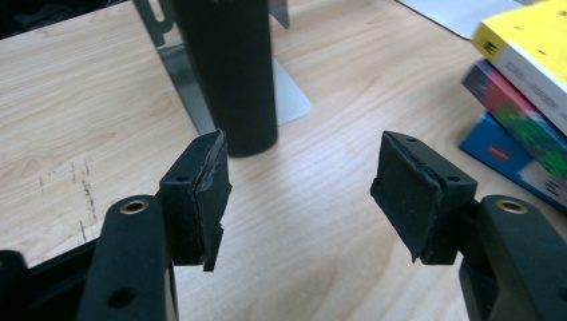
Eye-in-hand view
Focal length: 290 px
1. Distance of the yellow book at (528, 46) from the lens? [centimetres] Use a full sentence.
The distance between the lens and the yellow book at (528, 46) is 14.4 cm.
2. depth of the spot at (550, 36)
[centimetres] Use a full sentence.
From the viewpoint of this photo, the spot at (550, 36) is 14.6 cm away.
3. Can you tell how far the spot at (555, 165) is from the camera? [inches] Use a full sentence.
Looking through the camera, the spot at (555, 165) is about 5.5 in away.
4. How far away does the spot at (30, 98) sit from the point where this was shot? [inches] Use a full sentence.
The depth of the spot at (30, 98) is 9.4 in.
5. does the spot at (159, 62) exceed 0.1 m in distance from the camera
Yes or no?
Yes.
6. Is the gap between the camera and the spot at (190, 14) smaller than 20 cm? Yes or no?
Yes.
